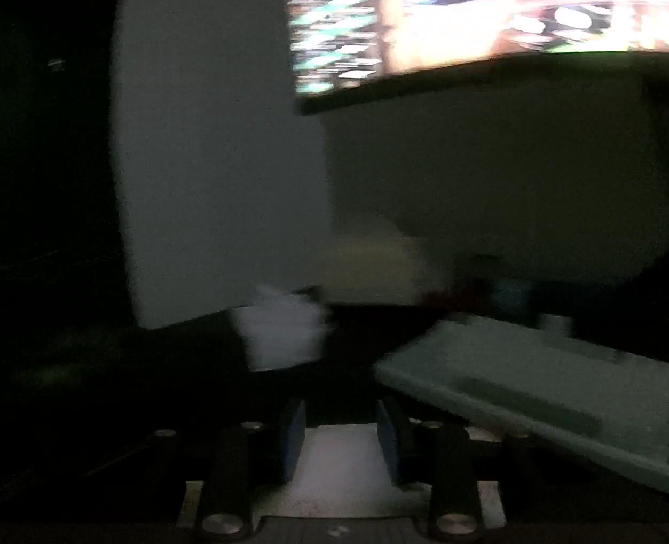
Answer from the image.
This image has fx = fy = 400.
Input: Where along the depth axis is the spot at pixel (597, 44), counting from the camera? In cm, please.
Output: 18.7
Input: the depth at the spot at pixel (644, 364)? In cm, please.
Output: 25.4
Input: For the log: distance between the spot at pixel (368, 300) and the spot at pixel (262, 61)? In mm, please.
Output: 694
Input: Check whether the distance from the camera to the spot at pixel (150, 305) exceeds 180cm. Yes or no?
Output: No
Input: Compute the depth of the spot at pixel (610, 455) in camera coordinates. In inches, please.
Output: 7.3
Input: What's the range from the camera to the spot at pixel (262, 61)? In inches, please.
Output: 34.3
